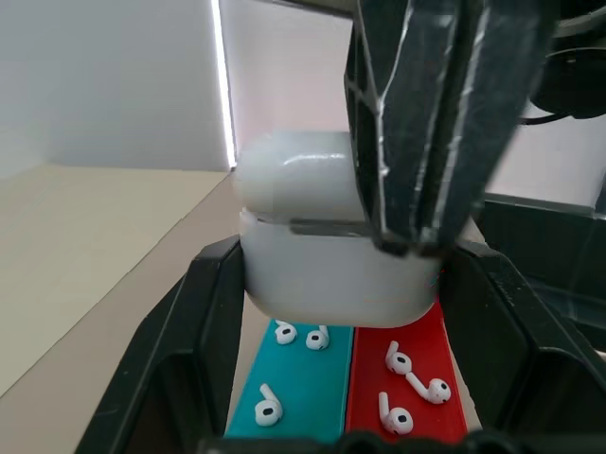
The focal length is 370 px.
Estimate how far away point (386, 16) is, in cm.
5.8
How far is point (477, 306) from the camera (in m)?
0.073
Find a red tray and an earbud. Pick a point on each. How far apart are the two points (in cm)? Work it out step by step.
Red tray: at (373, 342), depth ≈ 28.0 cm
Earbud: at (396, 420), depth ≈ 21.9 cm
Offset in the image plane ≈ 2.8 cm
Depth offset = 28.0 - 21.9 = 6.1 cm
Distance = √(offset in the image plane² + depth offset²) = √(2.8² + 6.1²) = 6.7 cm
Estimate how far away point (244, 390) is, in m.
0.249
